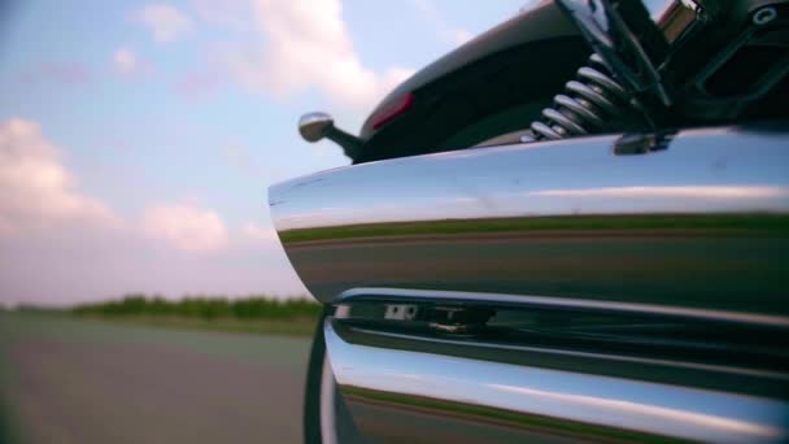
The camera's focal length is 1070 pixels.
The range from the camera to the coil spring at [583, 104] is 1.108 m.
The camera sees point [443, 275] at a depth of 0.996 m.
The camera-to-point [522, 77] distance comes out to 1.223 m.
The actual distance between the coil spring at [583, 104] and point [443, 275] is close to 0.253 m.
